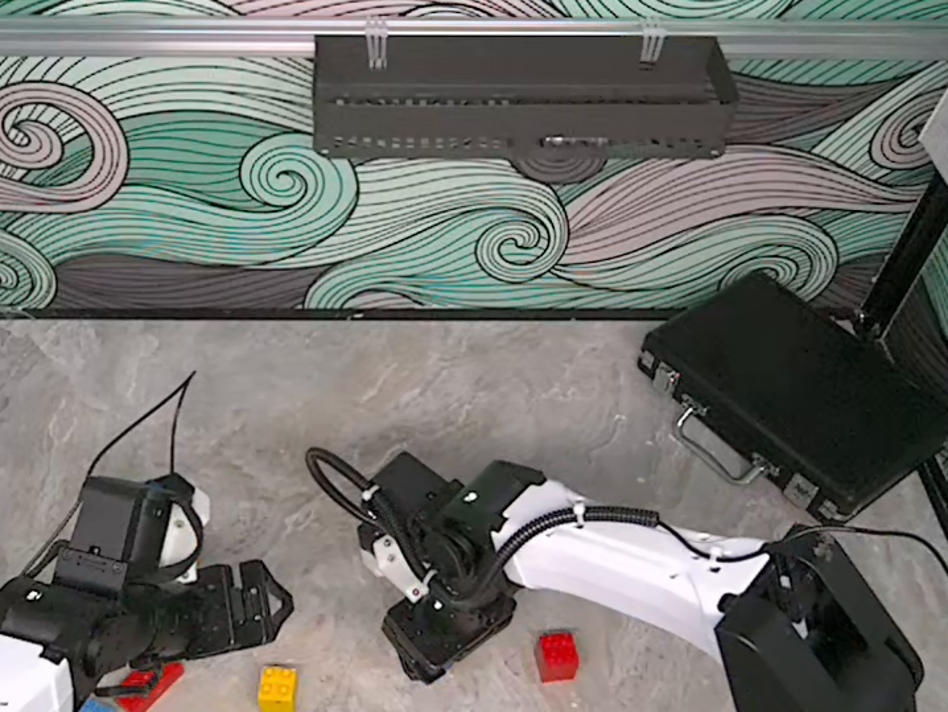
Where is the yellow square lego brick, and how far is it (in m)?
(279, 688), 0.880 m
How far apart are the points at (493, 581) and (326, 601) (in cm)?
34.8
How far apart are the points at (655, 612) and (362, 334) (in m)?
0.708
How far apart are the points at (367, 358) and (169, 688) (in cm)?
47.2
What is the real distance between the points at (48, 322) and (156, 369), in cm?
17.0
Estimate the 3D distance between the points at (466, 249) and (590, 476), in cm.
33.2
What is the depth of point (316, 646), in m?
0.948
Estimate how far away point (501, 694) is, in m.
0.917
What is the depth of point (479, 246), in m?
1.216
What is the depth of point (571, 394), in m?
1.160
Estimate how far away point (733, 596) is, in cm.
52.7
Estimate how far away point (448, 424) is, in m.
1.130
